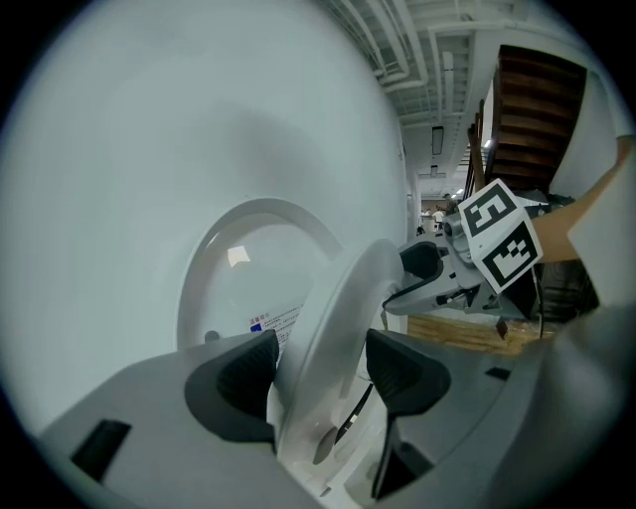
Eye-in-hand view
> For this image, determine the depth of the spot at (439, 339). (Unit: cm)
81.3 centimetres
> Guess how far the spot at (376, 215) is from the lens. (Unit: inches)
33.0 inches
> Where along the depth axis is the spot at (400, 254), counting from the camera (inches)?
8.7 inches
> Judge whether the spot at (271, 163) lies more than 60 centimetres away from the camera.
no
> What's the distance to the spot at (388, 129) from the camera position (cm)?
114.5 centimetres
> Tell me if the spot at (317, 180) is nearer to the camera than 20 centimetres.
no
